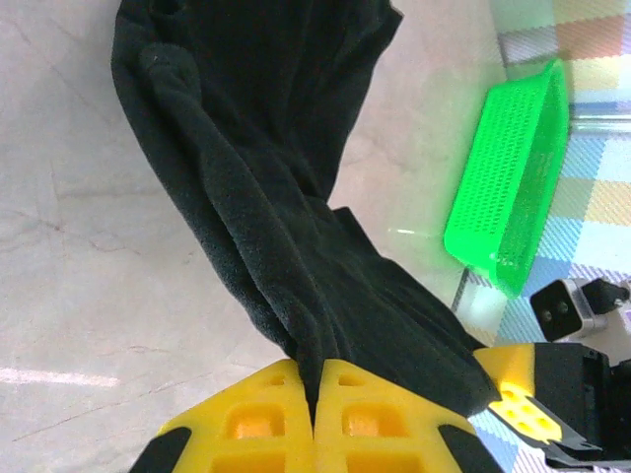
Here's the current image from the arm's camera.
Is the spot at pixel 188,358 nearer to the camera than the spot at pixel 57,74, or the other way round?
=> The spot at pixel 57,74
From where this photo was taken, how far away is the spot at pixel 272,399?
=> Around 0.071 m
Which is closer: the spot at pixel 39,341, the spot at pixel 154,225?
=> The spot at pixel 39,341
